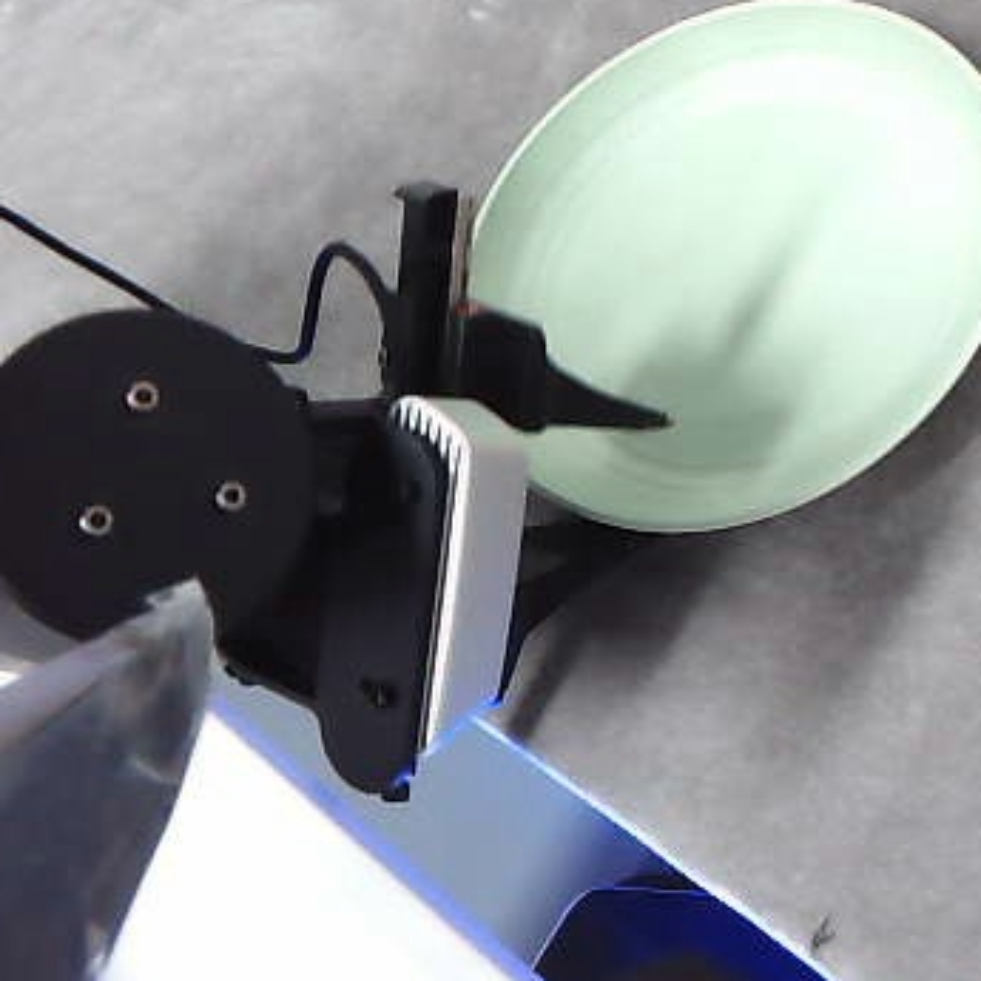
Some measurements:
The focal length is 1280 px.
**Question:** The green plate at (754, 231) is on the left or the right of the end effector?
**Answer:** Compared with the jaws, the green plate at (754, 231) is off to the right.

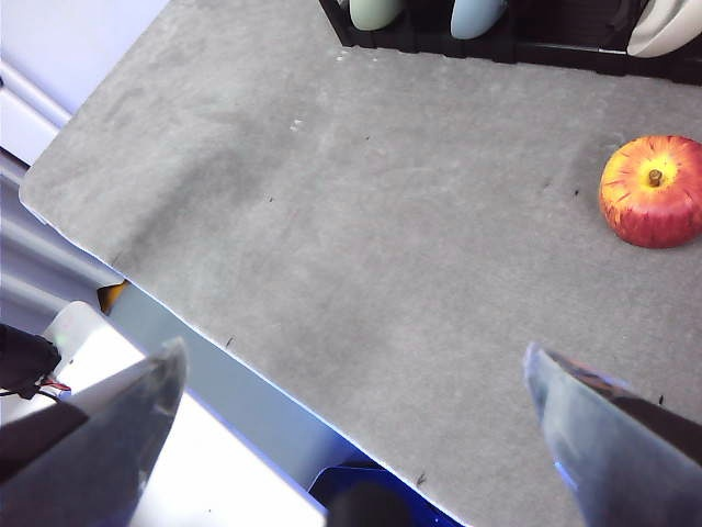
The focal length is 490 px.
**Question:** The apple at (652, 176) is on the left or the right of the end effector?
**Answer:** Compared with the jaws, the apple at (652, 176) is off to the right.

